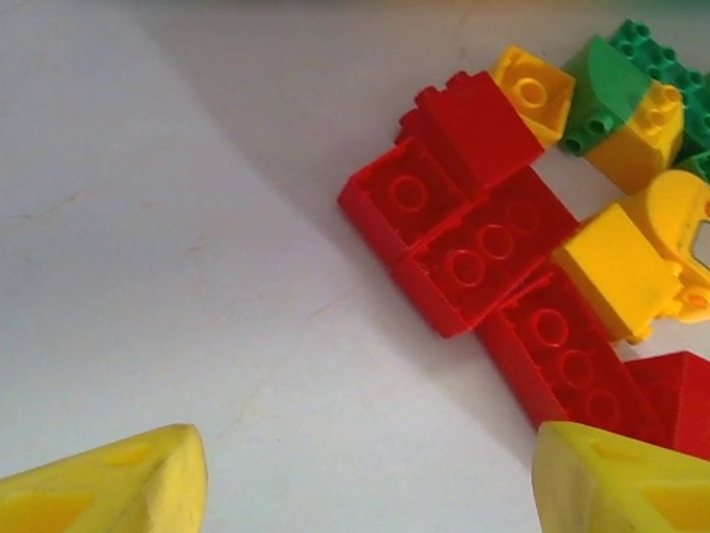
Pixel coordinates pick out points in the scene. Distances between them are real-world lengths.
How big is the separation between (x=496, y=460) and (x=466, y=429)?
15 millimetres

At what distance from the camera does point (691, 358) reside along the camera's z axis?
0.201 metres

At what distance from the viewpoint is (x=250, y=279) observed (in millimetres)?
197

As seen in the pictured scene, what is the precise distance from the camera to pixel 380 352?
20.3 cm

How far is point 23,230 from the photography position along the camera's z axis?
182 mm

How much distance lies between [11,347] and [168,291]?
4.7 cm

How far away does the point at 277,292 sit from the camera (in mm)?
199

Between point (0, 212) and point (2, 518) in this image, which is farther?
point (0, 212)

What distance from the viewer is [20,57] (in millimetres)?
196

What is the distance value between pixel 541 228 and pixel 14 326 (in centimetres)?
17.4

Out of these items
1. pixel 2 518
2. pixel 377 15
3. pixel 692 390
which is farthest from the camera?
pixel 377 15

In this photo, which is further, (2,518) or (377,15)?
(377,15)

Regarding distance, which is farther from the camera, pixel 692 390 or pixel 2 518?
pixel 692 390

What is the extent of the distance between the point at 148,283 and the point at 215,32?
10.1 cm

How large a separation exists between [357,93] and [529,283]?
9.9 cm

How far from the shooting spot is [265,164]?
21.0 centimetres

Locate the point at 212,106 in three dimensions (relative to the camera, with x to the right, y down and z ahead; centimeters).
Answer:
(-5.2, -5.8, 21.1)

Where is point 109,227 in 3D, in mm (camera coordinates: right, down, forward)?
(-80, -13, 189)

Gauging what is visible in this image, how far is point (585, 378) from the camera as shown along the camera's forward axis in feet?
0.652

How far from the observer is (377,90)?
0.233 metres

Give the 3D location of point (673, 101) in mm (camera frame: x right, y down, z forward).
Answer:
(130, -67, 233)

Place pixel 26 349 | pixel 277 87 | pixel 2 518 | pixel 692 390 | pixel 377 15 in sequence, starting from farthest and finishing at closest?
pixel 377 15 > pixel 277 87 > pixel 692 390 > pixel 26 349 > pixel 2 518

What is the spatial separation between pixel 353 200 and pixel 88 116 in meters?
0.095
